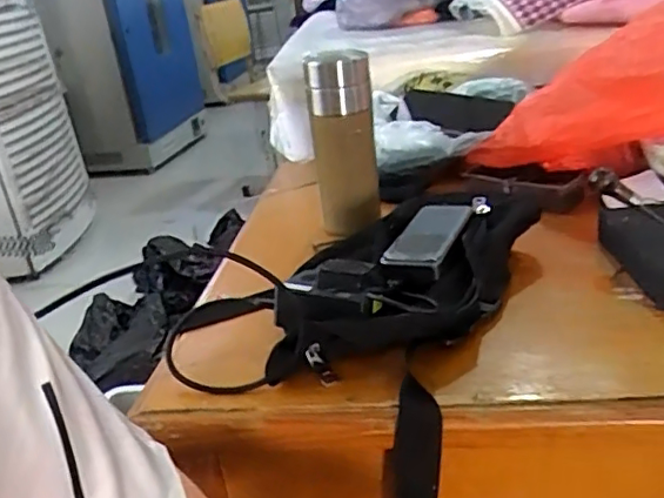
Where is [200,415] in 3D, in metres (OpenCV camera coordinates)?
(-0.094, 0.119, 0.478)

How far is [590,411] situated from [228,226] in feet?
5.131

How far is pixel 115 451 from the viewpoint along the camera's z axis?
284mm

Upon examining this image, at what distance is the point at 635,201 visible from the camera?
1.987 feet

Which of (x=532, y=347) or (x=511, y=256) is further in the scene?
(x=511, y=256)

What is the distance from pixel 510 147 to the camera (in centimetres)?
76.0

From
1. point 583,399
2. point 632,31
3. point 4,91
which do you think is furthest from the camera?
point 4,91

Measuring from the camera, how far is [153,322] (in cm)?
149.9

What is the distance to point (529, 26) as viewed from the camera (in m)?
0.974

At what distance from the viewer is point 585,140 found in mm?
715

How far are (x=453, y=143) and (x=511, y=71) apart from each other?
21.2cm

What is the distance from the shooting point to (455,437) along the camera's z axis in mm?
451

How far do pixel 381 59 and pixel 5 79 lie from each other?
173.0cm

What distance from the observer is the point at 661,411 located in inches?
17.09

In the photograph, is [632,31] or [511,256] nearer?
[511,256]

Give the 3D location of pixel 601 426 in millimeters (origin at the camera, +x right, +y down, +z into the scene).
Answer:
(176, 117, 438)

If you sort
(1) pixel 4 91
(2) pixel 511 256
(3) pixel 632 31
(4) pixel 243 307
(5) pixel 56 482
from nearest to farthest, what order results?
(5) pixel 56 482, (4) pixel 243 307, (2) pixel 511 256, (3) pixel 632 31, (1) pixel 4 91

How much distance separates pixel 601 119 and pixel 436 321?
0.372m

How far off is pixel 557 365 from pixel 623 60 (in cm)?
38.9

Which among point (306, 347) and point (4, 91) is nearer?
point (306, 347)

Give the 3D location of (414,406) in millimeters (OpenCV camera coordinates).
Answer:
(56, 108, 457)

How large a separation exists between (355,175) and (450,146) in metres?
0.150

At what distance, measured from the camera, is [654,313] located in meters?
0.518
